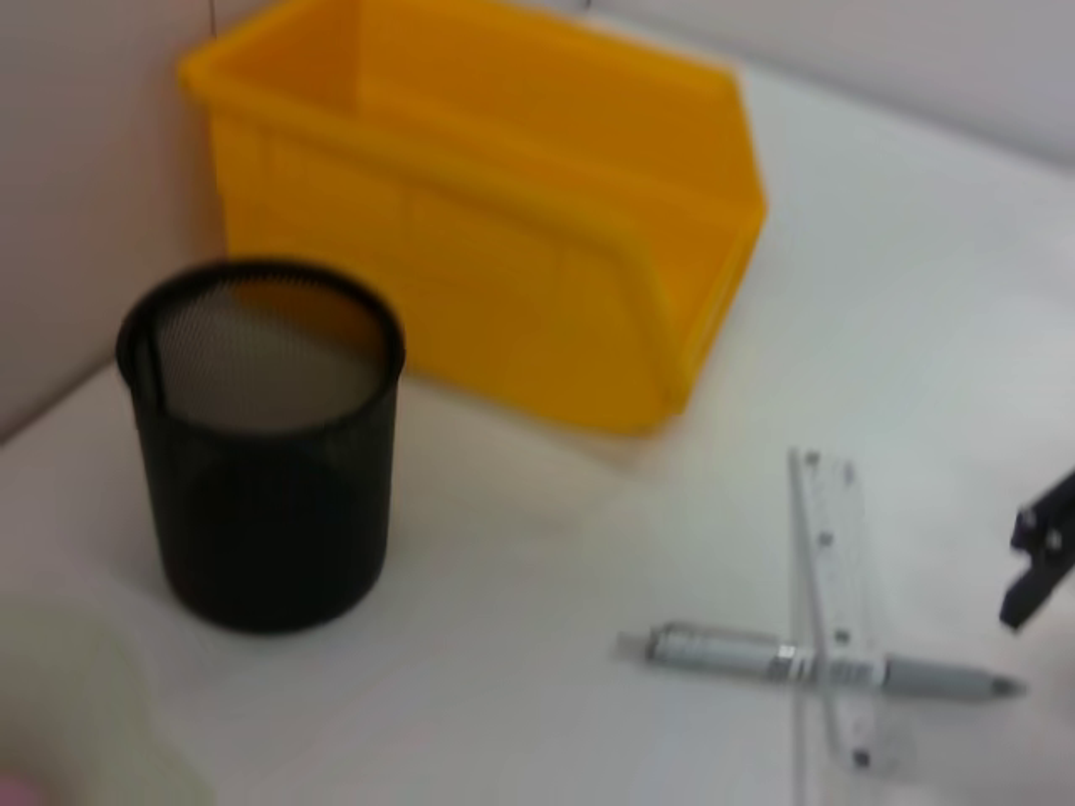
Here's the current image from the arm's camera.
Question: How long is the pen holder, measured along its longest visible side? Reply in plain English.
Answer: close to 12.5 cm

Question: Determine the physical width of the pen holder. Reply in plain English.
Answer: 7.4 cm wide.

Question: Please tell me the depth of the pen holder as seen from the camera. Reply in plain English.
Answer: It's about 28.5 cm away.

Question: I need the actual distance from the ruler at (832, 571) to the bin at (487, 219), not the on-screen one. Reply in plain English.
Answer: My estimate is 19.2 cm.

